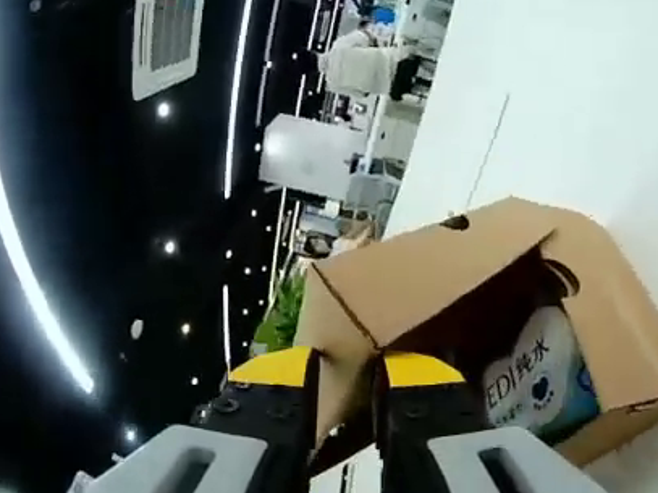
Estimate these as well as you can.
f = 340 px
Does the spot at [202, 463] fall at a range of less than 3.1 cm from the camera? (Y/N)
N
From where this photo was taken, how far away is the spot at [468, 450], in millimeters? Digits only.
63
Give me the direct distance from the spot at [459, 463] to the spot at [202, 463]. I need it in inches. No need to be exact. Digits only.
2
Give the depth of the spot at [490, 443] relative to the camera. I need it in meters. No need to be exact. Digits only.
0.06
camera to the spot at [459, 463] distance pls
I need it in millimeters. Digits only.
60
